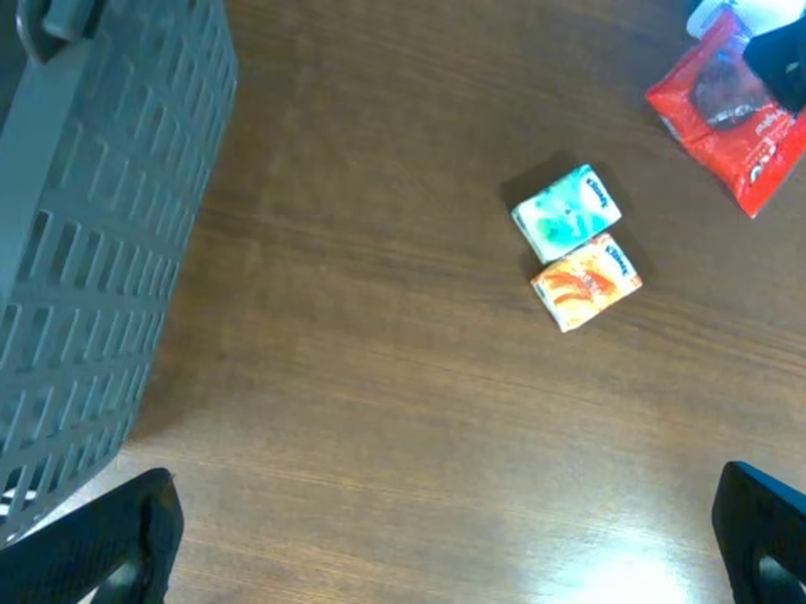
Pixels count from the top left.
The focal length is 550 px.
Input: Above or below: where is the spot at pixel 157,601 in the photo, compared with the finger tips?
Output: The spot at pixel 157,601 appears below the finger tips in the photo.
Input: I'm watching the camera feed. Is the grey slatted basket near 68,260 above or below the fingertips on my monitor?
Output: The grey slatted basket near 68,260 appears above the fingertips in the photo.
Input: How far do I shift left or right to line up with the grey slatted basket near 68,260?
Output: Should be 16.9 centimeters to the left.
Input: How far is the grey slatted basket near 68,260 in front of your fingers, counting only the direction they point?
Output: I'd say 15.1 centimeters.
